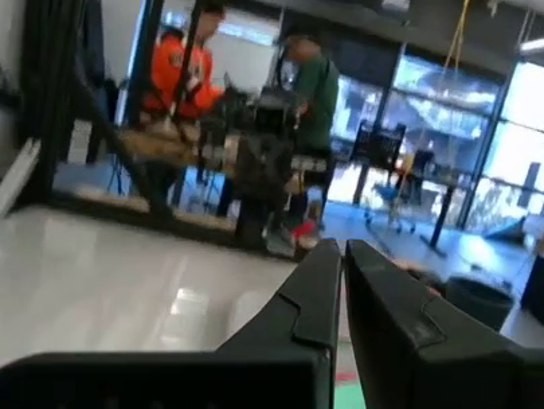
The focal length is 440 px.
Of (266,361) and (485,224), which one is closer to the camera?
(266,361)

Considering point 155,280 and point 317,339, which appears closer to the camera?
point 317,339

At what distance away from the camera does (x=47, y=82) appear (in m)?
0.706

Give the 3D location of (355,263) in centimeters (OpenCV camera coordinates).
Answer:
(1.7, 1.2, 9.0)

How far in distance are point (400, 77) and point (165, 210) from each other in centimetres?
432.3

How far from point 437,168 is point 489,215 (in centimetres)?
80.4

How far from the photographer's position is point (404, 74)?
14.982 ft

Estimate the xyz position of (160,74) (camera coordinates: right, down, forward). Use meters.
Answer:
(-0.563, -0.662, 2.264)

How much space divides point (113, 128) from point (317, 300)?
0.750 m

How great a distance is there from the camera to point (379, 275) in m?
0.083

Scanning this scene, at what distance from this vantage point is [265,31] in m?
4.326

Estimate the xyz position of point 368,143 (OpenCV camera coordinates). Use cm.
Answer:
(99.4, -62.6, 440.3)

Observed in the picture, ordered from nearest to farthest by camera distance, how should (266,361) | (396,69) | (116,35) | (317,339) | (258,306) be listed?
(266,361)
(317,339)
(258,306)
(116,35)
(396,69)

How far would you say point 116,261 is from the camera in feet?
2.059

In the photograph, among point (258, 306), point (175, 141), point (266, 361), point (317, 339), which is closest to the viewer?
point (266, 361)

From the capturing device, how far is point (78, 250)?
63.1 centimetres

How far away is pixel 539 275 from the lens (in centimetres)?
327.8

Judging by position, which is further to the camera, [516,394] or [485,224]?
[485,224]

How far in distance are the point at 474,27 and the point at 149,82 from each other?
3797 mm

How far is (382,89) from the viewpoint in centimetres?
460.0

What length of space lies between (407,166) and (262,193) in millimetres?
4002

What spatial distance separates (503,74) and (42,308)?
202.39 inches

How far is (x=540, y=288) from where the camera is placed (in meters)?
3.232
